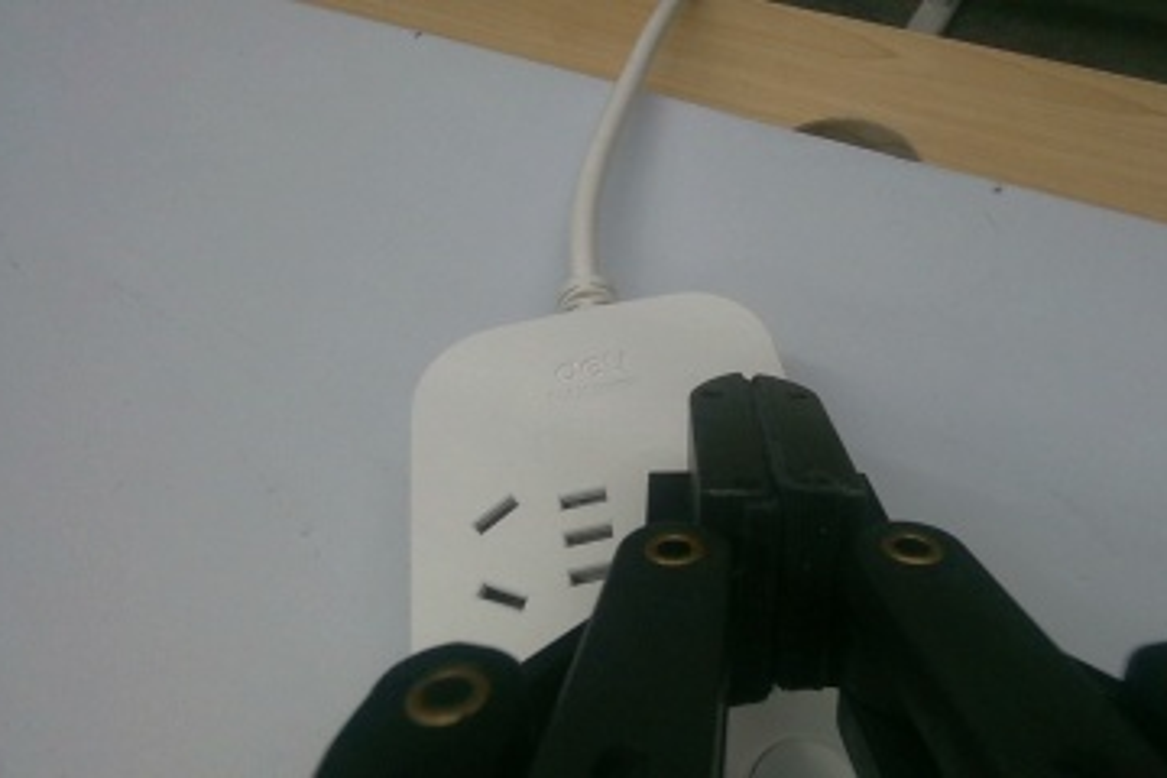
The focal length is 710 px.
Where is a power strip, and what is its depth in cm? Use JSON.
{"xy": [536, 439], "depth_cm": 11.9}
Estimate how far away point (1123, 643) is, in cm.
12.8
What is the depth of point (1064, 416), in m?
0.153
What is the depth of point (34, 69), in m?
0.239
